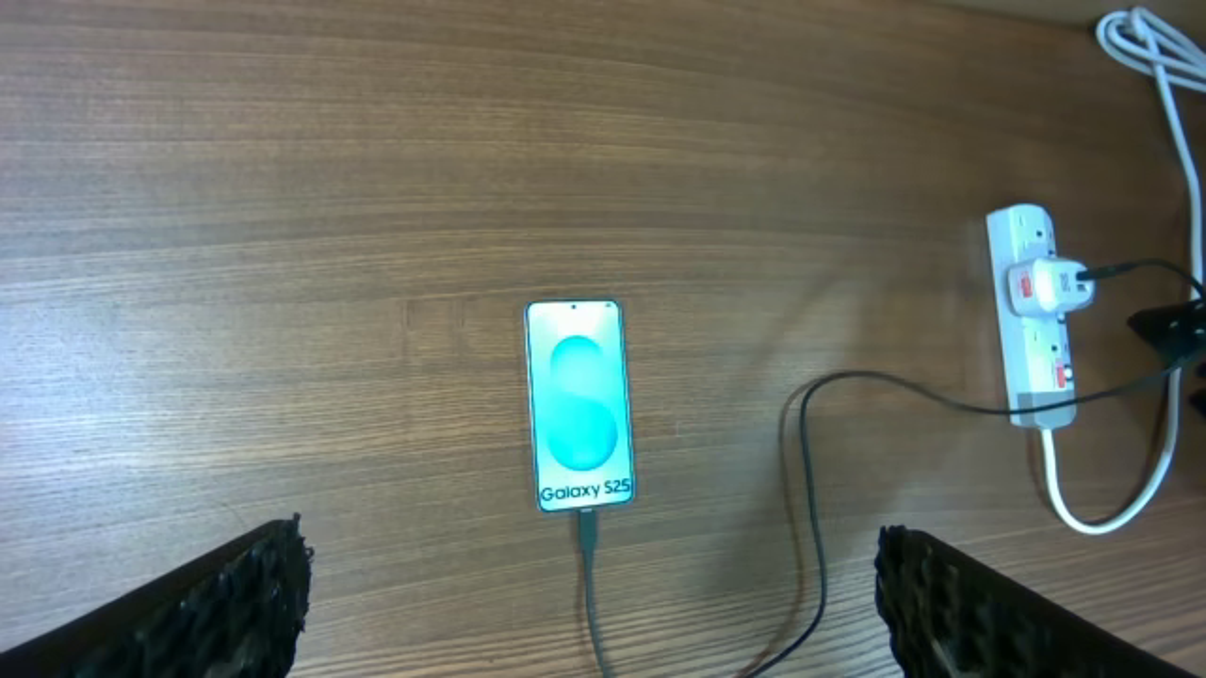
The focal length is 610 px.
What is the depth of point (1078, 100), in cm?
64.5
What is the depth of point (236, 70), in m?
0.40
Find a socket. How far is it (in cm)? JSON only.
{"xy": [1037, 351], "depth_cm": 54.7}
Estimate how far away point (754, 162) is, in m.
0.51
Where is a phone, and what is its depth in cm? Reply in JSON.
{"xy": [575, 328], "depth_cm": 43.6}
